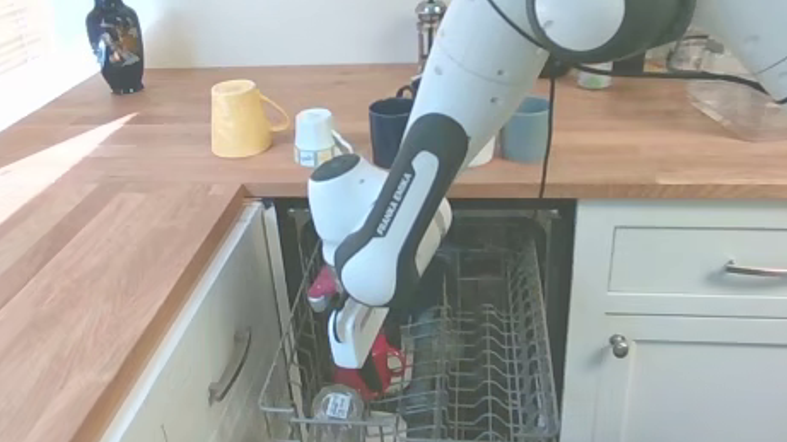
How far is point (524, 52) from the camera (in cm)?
63.5
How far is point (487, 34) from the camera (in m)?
0.63
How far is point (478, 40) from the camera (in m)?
0.64
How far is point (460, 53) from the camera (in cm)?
65.5
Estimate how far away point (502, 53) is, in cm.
63.5
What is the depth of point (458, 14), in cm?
65.3
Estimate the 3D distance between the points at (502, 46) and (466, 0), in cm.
5.6
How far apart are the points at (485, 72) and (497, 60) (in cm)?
1.7
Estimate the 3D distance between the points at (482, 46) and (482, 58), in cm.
1.2
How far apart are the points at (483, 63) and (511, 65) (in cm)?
2.5
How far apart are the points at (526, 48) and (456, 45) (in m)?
0.07
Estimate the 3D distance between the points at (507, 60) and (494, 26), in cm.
3.6
